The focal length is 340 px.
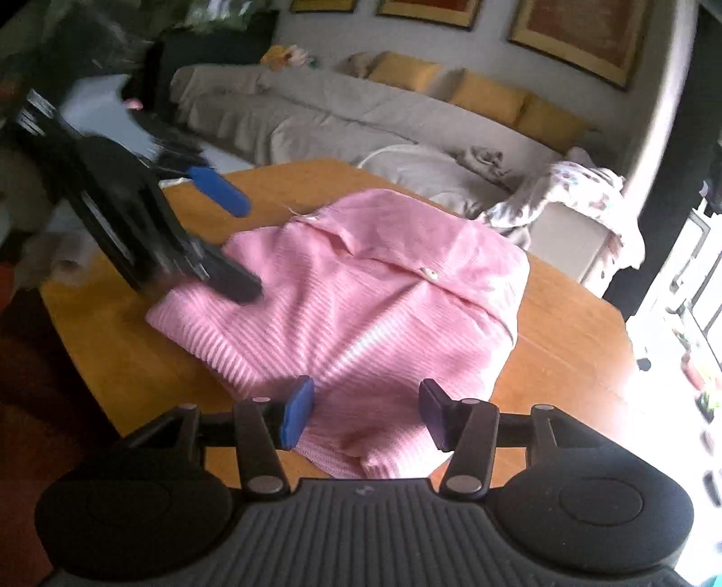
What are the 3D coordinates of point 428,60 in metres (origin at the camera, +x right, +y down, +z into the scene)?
(0.379, -1.448, 1.561)

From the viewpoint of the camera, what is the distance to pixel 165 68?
1570 millimetres

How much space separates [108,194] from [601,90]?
1.930 meters

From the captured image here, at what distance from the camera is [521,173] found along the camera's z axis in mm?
1319

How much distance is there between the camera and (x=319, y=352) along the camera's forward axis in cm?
14.9

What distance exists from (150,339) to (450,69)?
2016 mm

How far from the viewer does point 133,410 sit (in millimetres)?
138

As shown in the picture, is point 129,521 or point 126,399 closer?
point 129,521

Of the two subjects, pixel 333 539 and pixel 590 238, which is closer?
pixel 333 539

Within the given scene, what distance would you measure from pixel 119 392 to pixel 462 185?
3.770 ft

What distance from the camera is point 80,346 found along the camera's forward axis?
0.490ft

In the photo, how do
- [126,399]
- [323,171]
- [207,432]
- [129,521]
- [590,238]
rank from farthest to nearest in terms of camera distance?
1. [590,238]
2. [323,171]
3. [126,399]
4. [207,432]
5. [129,521]

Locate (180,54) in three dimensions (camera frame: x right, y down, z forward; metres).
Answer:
(-1.277, -1.762, 1.584)

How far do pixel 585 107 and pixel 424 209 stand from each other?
5.393 ft

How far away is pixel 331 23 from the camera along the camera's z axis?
5.825ft

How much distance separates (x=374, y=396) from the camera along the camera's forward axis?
0.472ft

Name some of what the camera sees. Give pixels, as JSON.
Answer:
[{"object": "pink sweater", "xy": [361, 307]}]

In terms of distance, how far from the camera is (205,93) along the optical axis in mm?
1696
